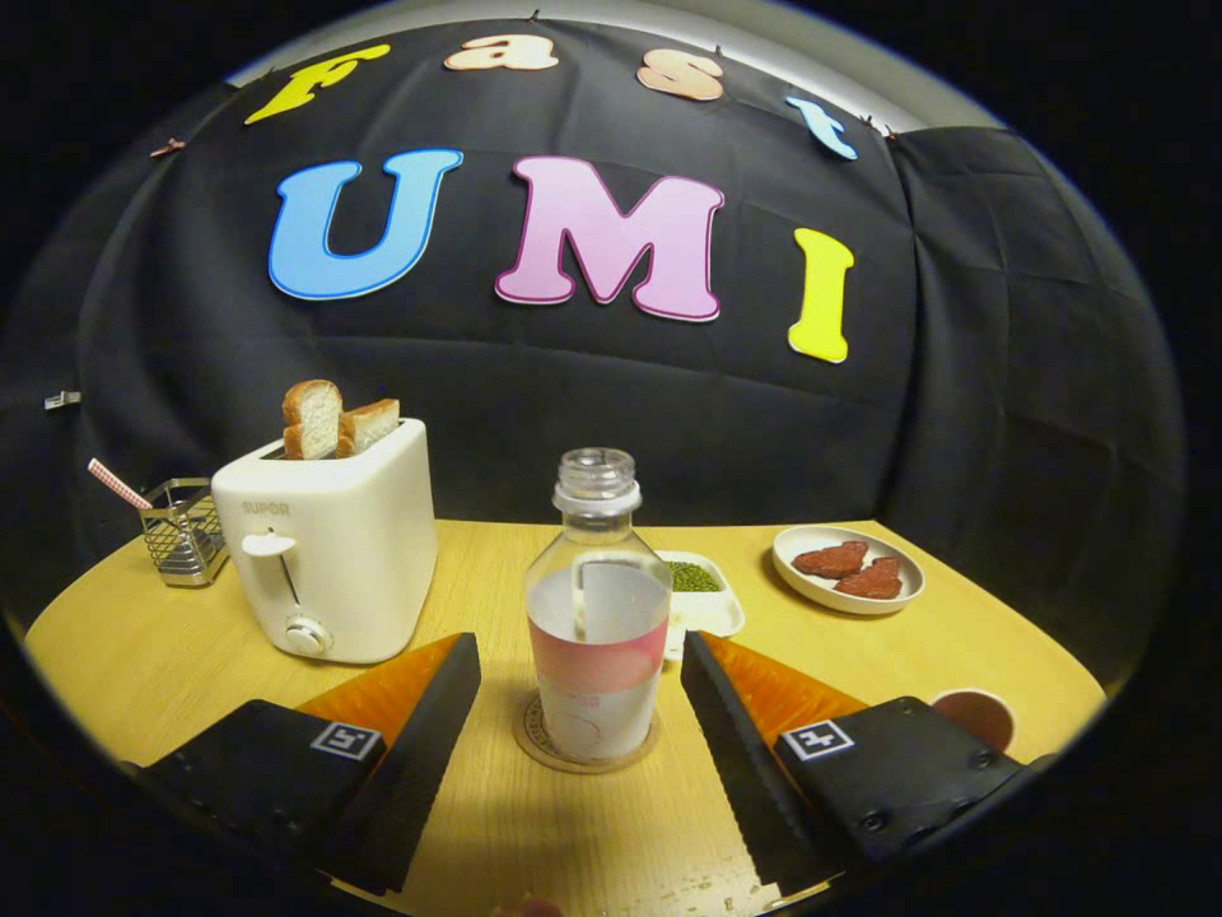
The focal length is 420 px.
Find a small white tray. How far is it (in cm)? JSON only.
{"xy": [713, 611], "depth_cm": 33.3}
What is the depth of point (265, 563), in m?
0.190
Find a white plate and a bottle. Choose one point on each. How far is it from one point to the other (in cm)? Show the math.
White plate: at (847, 571), depth ≈ 40.0 cm
Bottle: at (597, 611), depth ≈ 13.4 cm
Gap in the image plane ≈ 29.9 cm
Depth gap = 40.0 - 13.4 = 26.6 cm
Total distance = √(gap in the image plane² + depth gap²) = √(29.9² + 26.6²) = 40.0 cm
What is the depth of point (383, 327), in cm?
48.4
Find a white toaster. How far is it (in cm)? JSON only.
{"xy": [331, 554], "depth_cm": 20.0}
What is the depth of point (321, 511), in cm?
19.1
